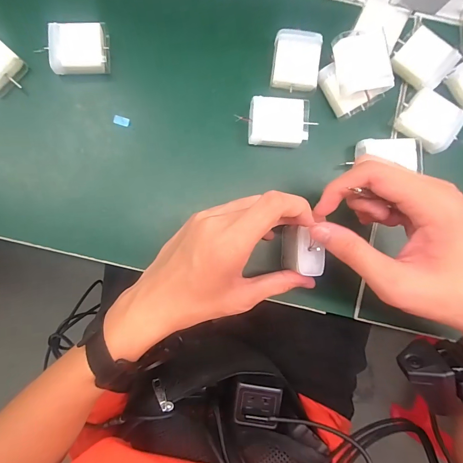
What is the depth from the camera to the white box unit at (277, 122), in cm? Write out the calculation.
Edges: (248, 123), (317, 123)
Physical size parallel to the image plane: about 6.4 cm
Apparent size = 317 - 248 = 69 px
Focal length: about 300 px
Depth = focal length * physical size / apparent size = 300 * 6.4 / 69 = 27.8 cm
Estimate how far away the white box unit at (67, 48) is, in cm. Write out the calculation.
Edges: (34, 51), (109, 51)
Physical size parallel to the image plane: about 6.9 cm
Apparent size = 109 - 34 = 75 px
Depth = focal length * physical size / apparent size = 300 * 6.9 / 75 = 27.6 cm
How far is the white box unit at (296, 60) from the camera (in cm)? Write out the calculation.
Edges: (296, 29), (296, 90)
Physical size parallel to the image plane: about 5.7 cm
Apparent size = 90 - 29 = 61 px
Depth = focal length * physical size / apparent size = 300 * 5.7 / 61 = 28.0 cm
